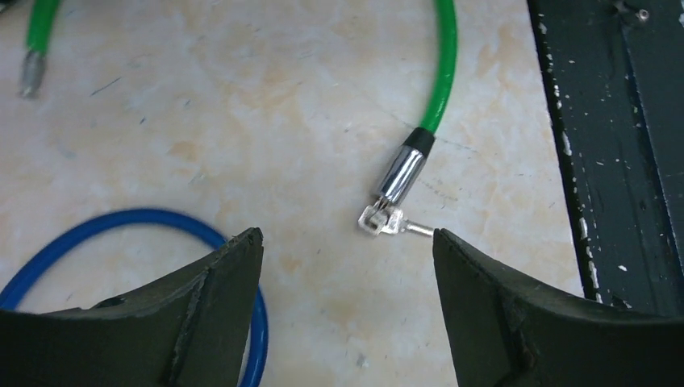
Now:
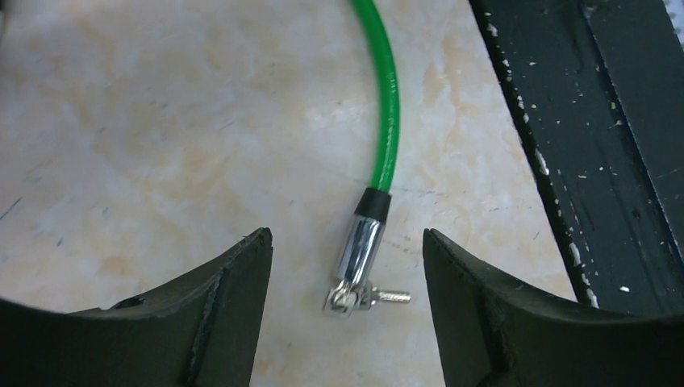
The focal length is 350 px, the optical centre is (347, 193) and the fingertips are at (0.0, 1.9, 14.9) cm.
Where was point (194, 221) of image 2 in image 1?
[261, 127]
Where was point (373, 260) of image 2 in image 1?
[409, 188]
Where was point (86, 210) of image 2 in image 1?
[172, 99]
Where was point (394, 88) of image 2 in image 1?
[453, 55]
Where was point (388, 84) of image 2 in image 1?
[449, 51]
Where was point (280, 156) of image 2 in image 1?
[345, 90]
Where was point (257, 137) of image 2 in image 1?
[329, 71]
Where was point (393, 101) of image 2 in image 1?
[451, 64]
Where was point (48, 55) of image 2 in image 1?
out of view
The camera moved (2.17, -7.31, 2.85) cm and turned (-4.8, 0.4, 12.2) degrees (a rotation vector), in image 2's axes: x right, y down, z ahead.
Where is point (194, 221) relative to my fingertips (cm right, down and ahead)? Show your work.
Match in image 1: (261, 127)
Lens distortion: small
Corrected for the turn = (261, 127) rotated by (4.8, -0.4, -12.2) degrees = (242, 117)
Shift in y = 117 - 221 = -104 px
Pixels from centre = 117 - 193 = -76 px
Depth = (focal length * move down - pixels from centre * move ahead) / shift = (350 * (-7.31) - (-76) * 2.85) / (-104) = (-2558.5 - (-216.6)) / (-104) = -2341.9 / (-104) = 22.5 cm
Right of the camera = (x - centre x) * depth / focal length = (194 - 347) * 22.5 / 350 = -9.8 cm
Down from the camera = (y - centre y) * depth / focal length = (221 - 193) * 22.5 / 350 = 1.8 cm
Offset = (right, down, depth) - fingertips = (-9.8, 1.8, 22.5) - (0.0, 1.9, 14.9) = (-9.8, -0.1, 7.6) cm
Would the fingertips close on that exact spot? no
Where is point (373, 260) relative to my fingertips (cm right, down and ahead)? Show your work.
Match in image 1: (409, 188)
Lens distortion: small
Corrected for the turn = (409, 188) rotated by (4.8, -0.4, -12.2) degrees = (401, 146)
Shift in y = 146 - 260 = -114 px
Pixels from centre = 146 - 193 = -47 px
Depth = (focal length * move down - pixels from centre * move ahead) / shift = (350 * (-7.31) - (-47) * 2.85) / (-114) = (-2558.5 - (-133.95)) / (-114) = -2424.55 / (-114) = 21.3 cm
Right of the camera = (x - centre x) * depth / focal length = (373 - 347) * 21.3 / 350 = 1.6 cm
Down from the camera = (y - centre y) * depth / focal length = (260 - 193) * 21.3 / 350 = 4.1 cm
Offset = (right, down, depth) - fingertips = (1.6, 4.1, 21.3) - (0.0, 1.9, 14.9) = (1.6, 2.2, 6.4) cm
Would the fingertips close on that exact spot? no
